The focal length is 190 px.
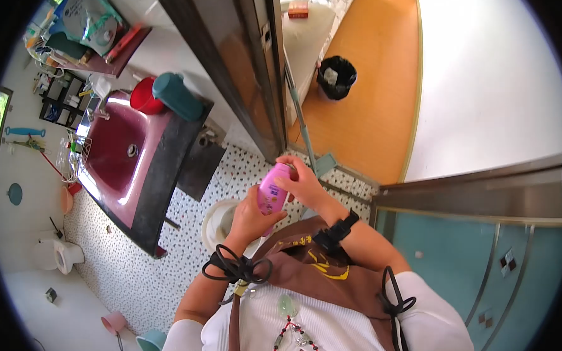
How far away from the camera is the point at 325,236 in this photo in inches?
15.46

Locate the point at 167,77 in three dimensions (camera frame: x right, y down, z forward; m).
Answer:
(-0.240, -0.208, 0.320)

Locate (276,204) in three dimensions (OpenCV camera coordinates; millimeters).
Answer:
(-9, 62, 409)

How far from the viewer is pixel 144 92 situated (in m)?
0.43

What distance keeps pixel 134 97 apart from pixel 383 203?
1.25 meters

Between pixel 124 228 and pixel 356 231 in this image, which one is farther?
pixel 124 228

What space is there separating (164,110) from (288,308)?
23.24 inches

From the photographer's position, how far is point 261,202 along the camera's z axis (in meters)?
0.41

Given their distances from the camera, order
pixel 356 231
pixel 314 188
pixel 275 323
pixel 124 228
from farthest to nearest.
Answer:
pixel 124 228
pixel 314 188
pixel 356 231
pixel 275 323

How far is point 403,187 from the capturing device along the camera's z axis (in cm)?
90.7

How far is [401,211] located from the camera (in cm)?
80.3

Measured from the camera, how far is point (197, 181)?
2.924 feet

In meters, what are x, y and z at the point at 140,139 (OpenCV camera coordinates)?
(-0.552, -0.140, 0.602)

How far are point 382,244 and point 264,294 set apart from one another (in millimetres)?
239

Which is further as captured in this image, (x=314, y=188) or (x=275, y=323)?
(x=314, y=188)

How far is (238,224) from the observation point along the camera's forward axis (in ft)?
1.25

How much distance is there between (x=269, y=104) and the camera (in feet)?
1.89

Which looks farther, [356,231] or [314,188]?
[314,188]

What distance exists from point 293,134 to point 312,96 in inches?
13.60

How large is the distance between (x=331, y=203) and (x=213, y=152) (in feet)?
2.23

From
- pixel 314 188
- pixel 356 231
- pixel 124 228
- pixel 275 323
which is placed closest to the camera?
pixel 275 323

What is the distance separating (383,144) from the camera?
3.986 feet

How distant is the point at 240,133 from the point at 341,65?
2.584ft
